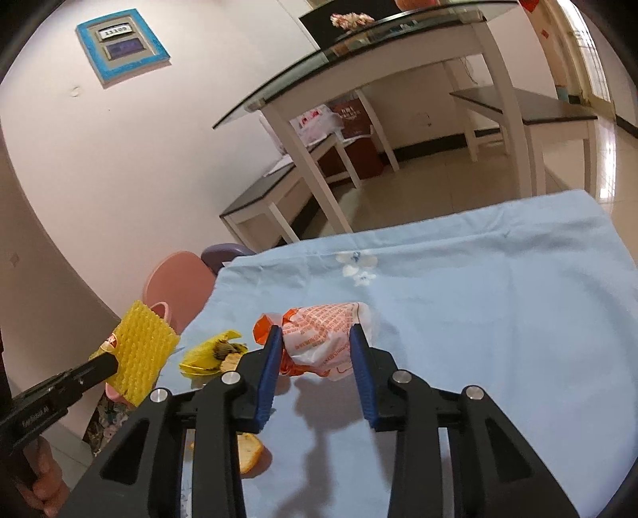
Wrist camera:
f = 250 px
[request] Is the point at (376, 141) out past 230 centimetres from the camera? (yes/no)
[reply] no
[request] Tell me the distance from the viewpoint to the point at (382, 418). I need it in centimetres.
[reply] 6.2 centimetres
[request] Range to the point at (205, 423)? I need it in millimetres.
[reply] 54 millimetres
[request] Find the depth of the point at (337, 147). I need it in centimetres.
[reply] 147.1 centimetres
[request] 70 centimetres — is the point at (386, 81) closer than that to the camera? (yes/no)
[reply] no
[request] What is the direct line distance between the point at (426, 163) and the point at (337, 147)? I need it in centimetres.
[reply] 60.9 centimetres
